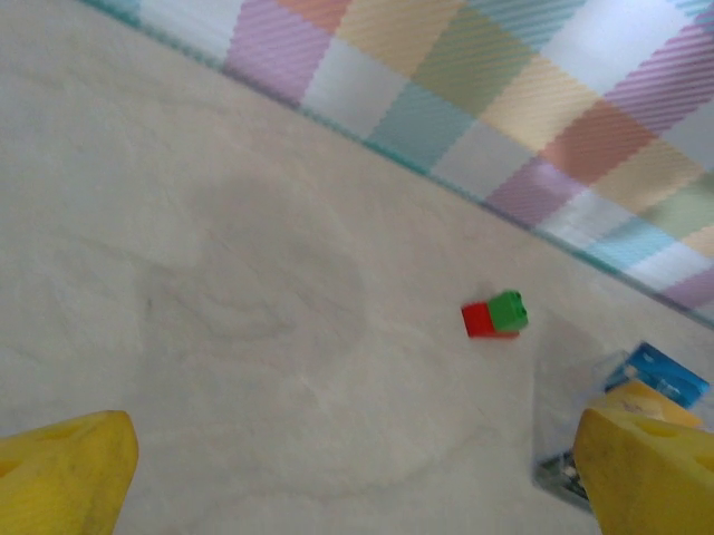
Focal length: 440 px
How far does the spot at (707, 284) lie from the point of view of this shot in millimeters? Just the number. 655
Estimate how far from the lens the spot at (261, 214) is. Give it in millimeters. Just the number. 381
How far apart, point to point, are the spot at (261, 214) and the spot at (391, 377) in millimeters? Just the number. 177
